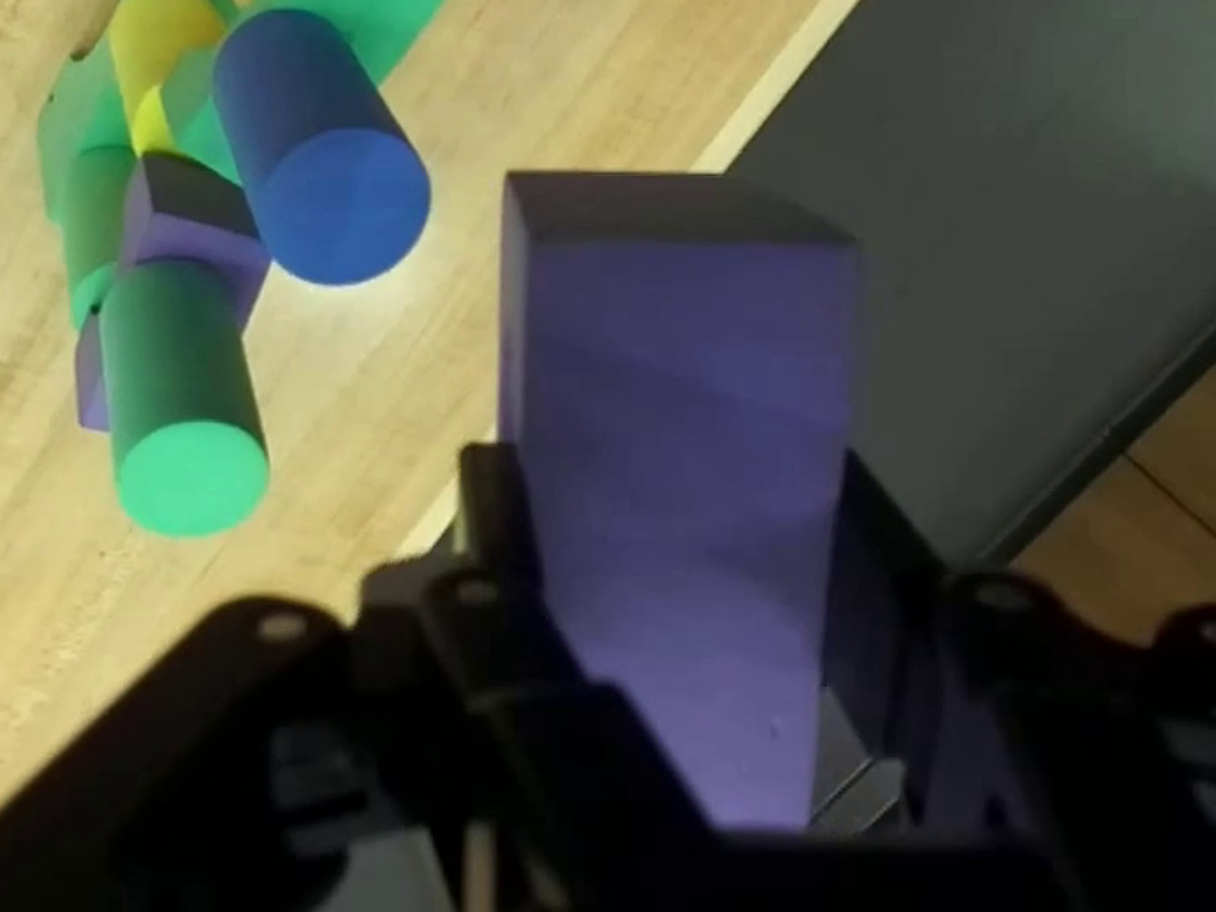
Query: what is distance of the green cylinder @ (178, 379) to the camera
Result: Approximately 31.5 centimeters
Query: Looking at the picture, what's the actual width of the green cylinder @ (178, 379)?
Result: Approximately 3.4 centimeters
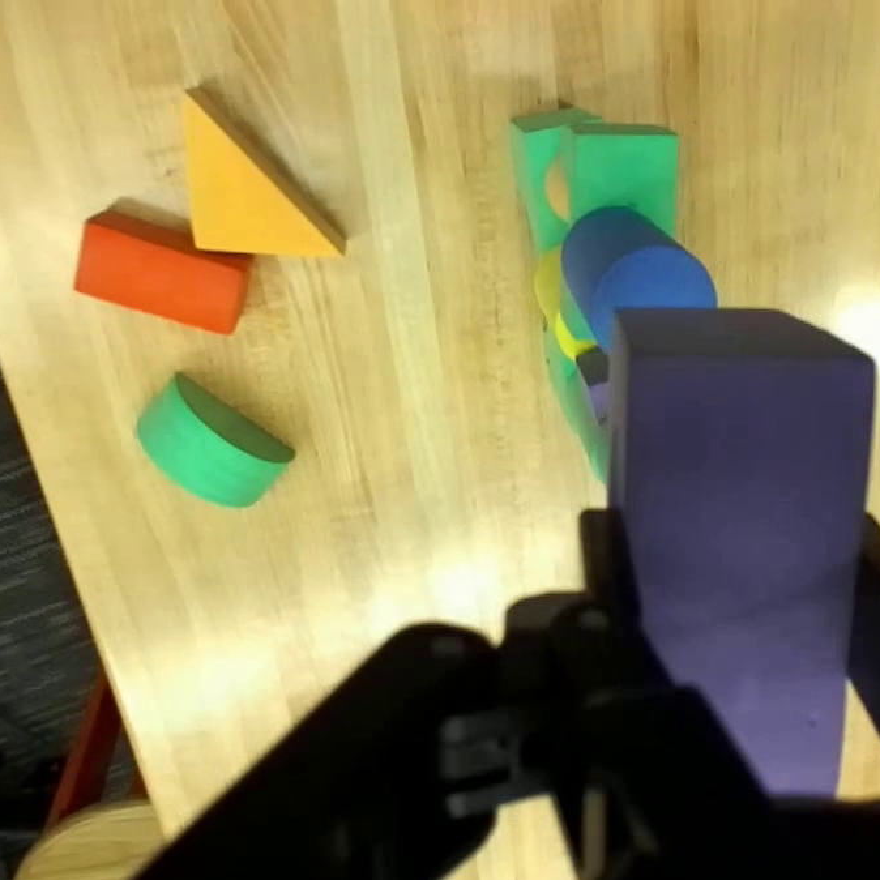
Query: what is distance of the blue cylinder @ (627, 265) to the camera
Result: Approximately 27.5 centimeters
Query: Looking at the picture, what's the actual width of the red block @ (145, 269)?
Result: Approximately 4.4 centimeters
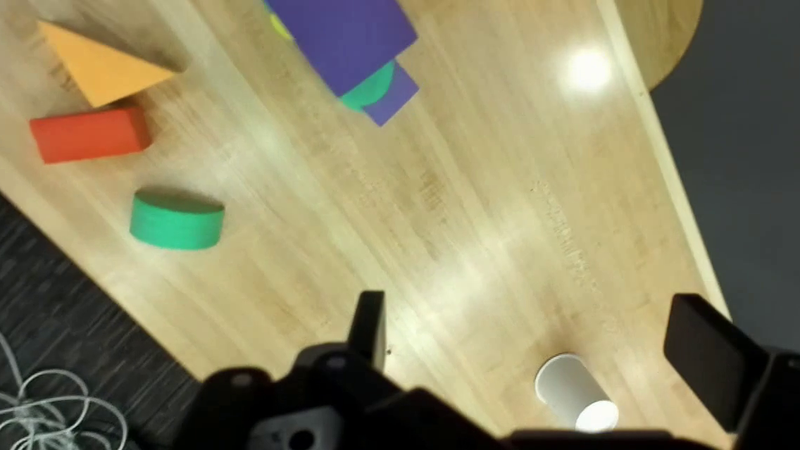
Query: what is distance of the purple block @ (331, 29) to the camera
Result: Approximately 31.0 centimeters
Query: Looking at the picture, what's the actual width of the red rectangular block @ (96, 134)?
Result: Approximately 3.7 centimeters
